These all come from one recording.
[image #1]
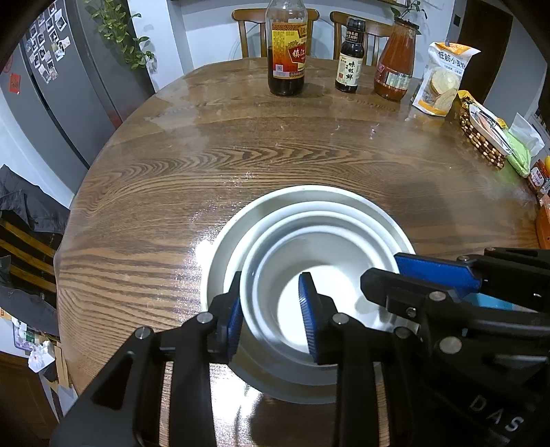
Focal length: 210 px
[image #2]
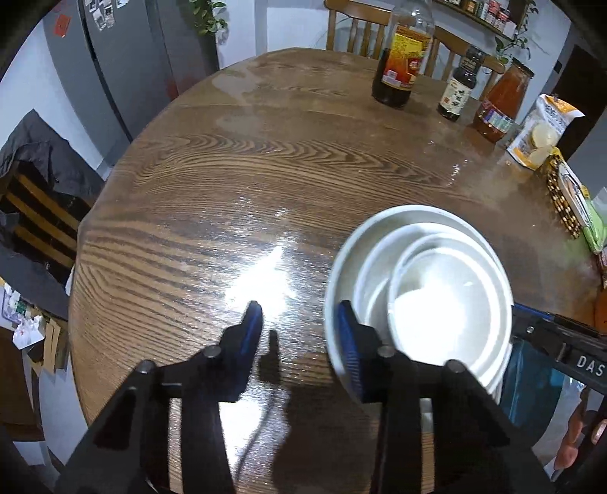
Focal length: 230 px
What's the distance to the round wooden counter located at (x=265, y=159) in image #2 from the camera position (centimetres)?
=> 22.8cm.
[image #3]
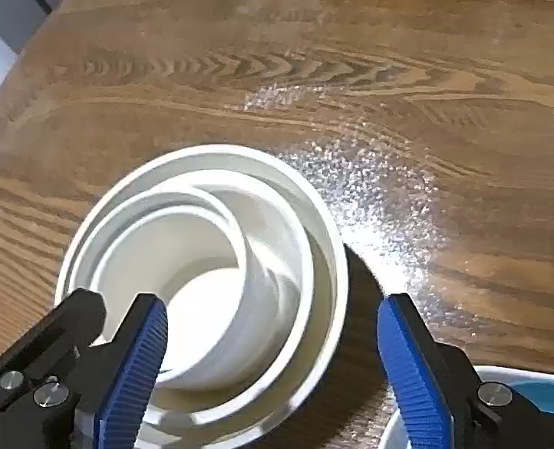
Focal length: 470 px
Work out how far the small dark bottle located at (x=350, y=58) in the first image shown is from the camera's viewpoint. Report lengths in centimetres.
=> 26.6cm.
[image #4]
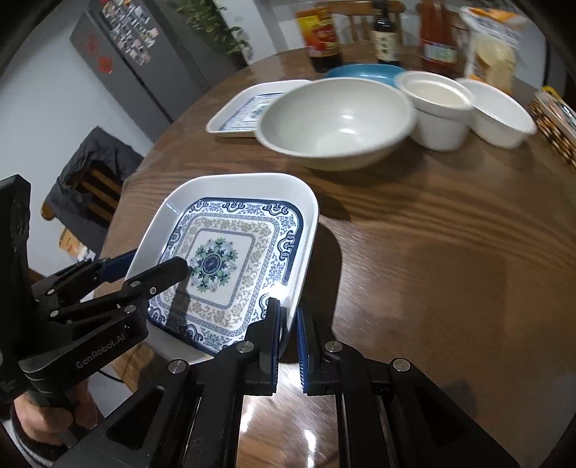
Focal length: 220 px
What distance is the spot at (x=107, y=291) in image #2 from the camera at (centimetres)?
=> 15.7cm.
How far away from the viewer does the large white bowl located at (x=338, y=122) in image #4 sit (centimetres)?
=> 21.2cm.
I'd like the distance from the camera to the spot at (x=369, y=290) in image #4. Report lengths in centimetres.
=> 14.7cm.
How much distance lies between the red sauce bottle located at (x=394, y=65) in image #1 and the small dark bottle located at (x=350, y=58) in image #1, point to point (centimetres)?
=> 8.9cm.
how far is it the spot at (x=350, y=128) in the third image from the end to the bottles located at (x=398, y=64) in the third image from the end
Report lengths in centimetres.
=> 13.2cm.
